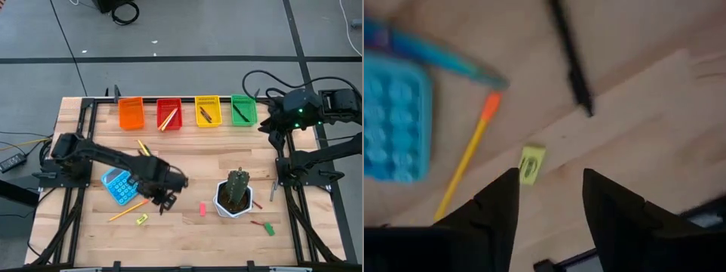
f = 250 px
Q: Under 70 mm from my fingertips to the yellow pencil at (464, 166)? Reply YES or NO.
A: NO
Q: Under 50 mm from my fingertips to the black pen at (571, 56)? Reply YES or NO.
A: NO
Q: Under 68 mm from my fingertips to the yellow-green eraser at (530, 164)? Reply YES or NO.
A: NO
